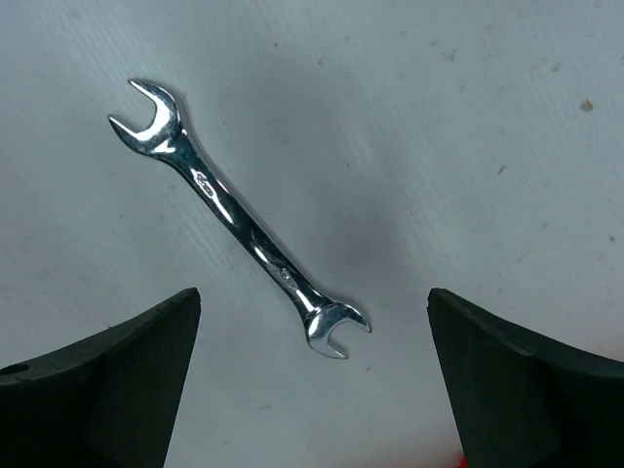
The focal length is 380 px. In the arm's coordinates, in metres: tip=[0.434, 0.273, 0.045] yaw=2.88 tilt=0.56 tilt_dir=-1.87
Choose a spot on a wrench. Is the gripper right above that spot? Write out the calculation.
Wrench: pixel (168, 140)
Where the gripper would land: (310, 251)
Error right in the picture ≈ -0.067 m
Error up in the picture ≈ 0.058 m
Picture right, in the arm's axes = (cos(yaw), sin(yaw)) = (cos(2.88), sin(2.88)) = (-0.966, 0.259)
Picture up, in the arm's axes = (-sin(yaw), cos(yaw)) = (-0.259, -0.966)
Move = error right * picture right + error up * picture up = -0.067 * (-0.966, 0.259) + 0.058 * (-0.259, -0.966) = (0.050, -0.073) m
New position = tip + move = (0.434, 0.273) + (0.050, -0.073) = (0.484, 0.200) m
Length of the move = sqrt(0.050^2 + (-0.073)^2) = 0.088 m
Lined up (within 0.02 m)? 0.088 >= 0.02, so no
